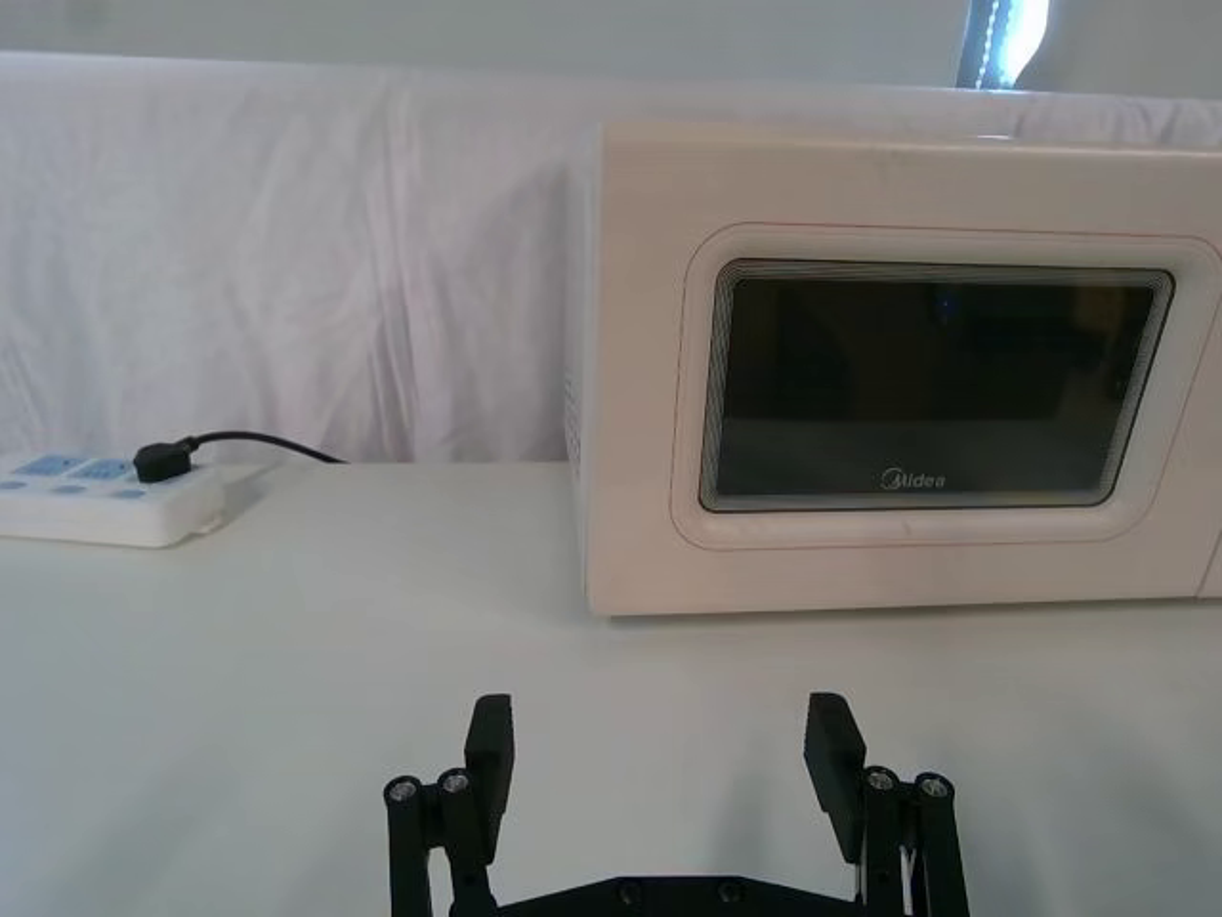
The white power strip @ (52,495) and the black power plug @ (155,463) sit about 0.061 meters from each other.
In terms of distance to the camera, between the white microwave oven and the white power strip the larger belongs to the white power strip.
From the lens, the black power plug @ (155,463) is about 0.499 meters away.
